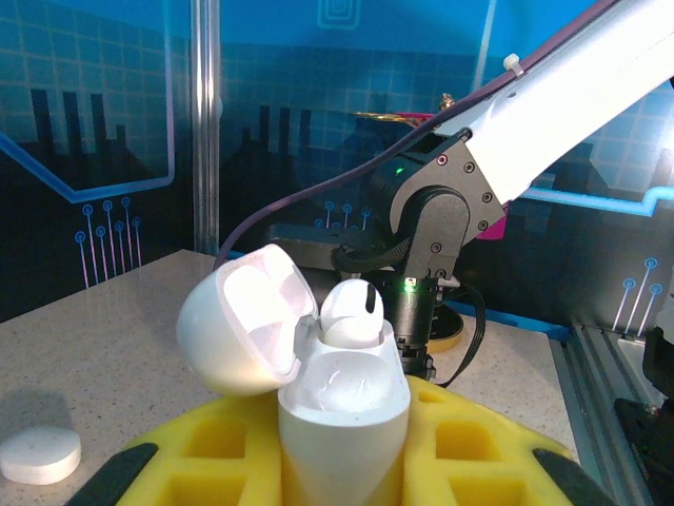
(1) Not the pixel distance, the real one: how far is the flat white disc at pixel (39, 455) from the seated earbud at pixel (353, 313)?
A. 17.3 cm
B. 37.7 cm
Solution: B
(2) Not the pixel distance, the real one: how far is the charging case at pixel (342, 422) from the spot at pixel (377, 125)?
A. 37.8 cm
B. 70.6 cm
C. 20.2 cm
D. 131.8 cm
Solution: B
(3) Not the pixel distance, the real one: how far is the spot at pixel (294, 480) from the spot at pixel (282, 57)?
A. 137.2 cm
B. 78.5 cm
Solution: B
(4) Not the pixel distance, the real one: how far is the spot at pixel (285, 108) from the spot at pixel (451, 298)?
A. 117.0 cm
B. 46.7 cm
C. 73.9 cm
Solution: B
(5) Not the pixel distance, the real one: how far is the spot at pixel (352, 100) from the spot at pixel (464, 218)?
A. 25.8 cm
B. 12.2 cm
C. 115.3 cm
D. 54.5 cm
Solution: D
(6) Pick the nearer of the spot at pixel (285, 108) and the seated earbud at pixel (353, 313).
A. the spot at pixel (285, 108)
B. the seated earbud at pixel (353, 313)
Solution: B
